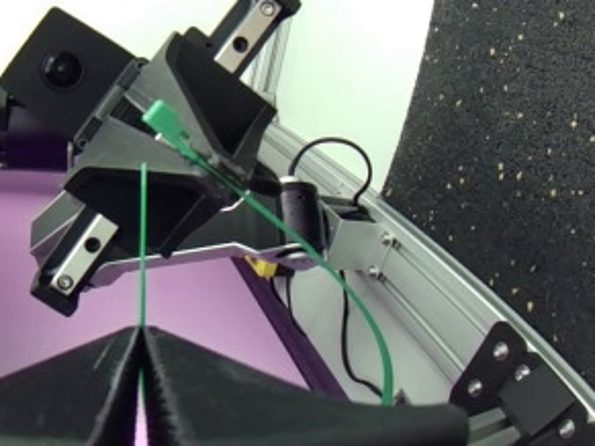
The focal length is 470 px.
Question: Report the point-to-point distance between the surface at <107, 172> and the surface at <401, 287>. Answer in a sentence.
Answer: They're about 379 mm apart.

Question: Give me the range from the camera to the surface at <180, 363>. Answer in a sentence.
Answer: That's 74 mm.

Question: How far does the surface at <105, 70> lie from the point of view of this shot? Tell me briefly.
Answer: 174 mm.

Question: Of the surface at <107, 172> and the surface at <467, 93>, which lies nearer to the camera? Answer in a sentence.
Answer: The closer one is the surface at <107, 172>.

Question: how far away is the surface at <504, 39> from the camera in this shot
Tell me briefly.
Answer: Around 382 mm.

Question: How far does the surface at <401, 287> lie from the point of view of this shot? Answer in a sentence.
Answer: It's about 465 mm away.

